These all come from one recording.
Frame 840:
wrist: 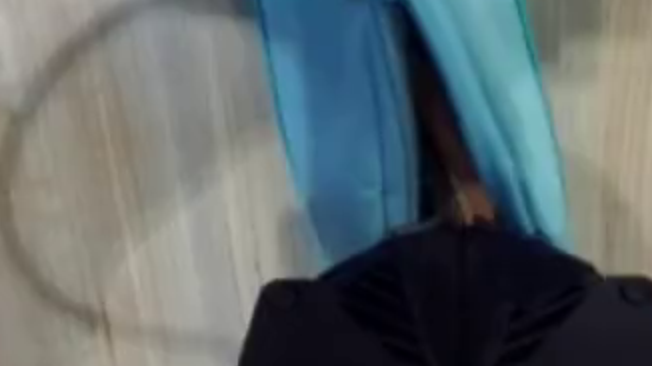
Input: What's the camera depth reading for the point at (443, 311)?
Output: Estimated at 6.4 inches.
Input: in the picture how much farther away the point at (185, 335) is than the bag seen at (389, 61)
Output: 4.0 inches.
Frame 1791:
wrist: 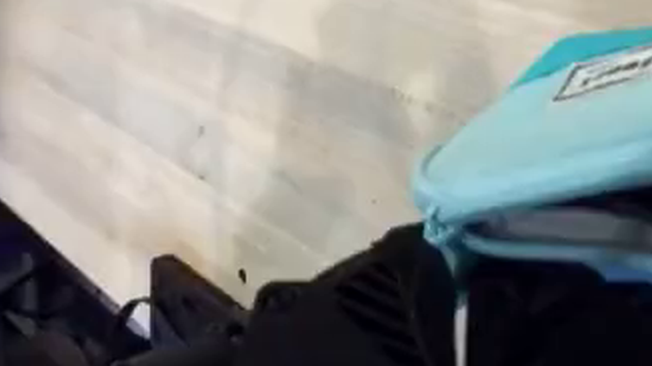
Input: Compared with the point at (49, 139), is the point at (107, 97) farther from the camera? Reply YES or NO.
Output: NO
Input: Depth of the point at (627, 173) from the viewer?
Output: 6.1 inches, roughly.
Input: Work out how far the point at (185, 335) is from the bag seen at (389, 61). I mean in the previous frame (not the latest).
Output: Looks like 6.2 inches.
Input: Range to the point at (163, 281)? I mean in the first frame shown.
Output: That's 11.8 inches.
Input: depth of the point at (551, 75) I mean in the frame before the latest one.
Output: The camera is 10.3 inches from the point at (551, 75).
